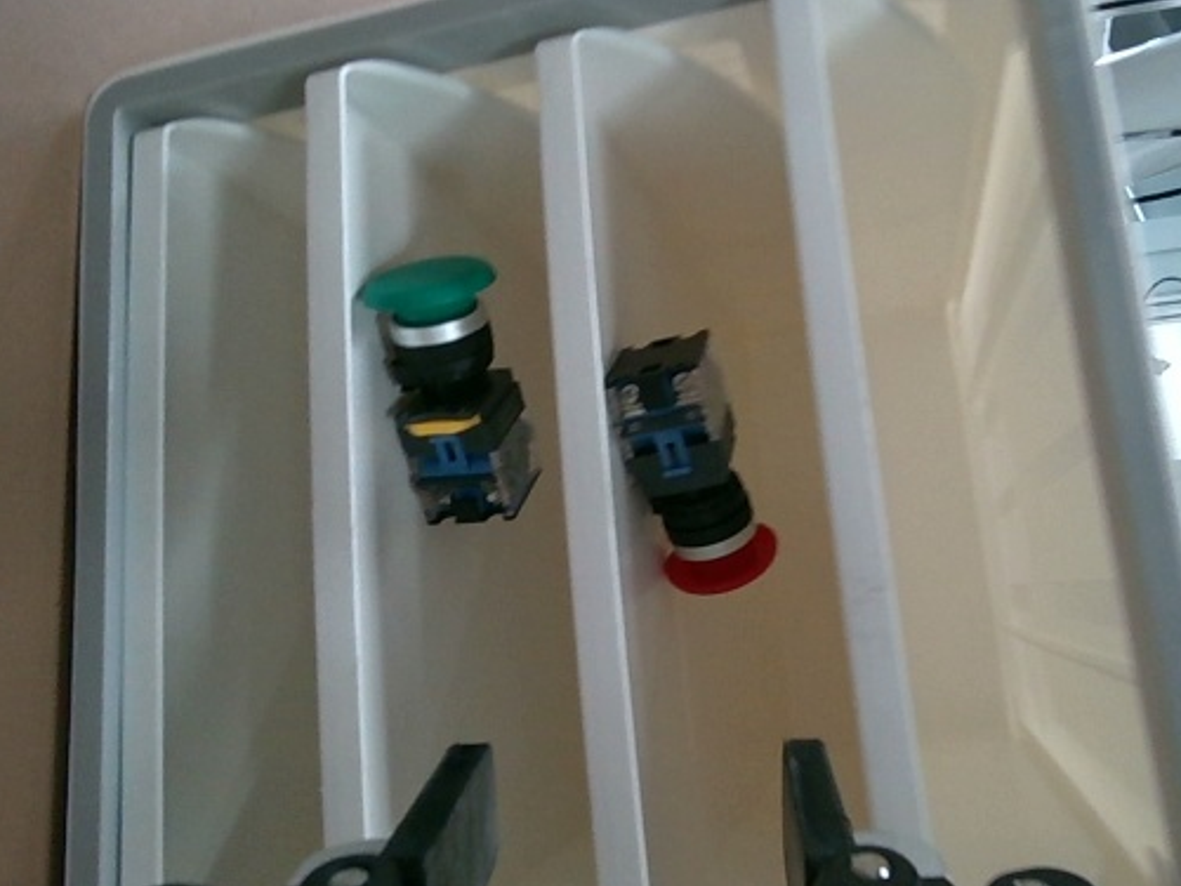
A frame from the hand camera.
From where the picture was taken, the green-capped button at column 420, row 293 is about 26 cm away.
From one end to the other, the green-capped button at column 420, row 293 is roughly 4 cm.
